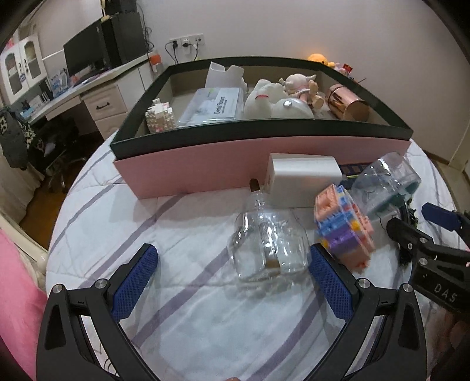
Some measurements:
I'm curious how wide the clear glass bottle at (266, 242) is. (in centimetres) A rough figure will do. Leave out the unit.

4

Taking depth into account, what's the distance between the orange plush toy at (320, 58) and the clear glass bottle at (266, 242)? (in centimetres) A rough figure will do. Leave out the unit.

122

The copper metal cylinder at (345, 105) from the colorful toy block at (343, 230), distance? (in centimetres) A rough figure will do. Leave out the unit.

18

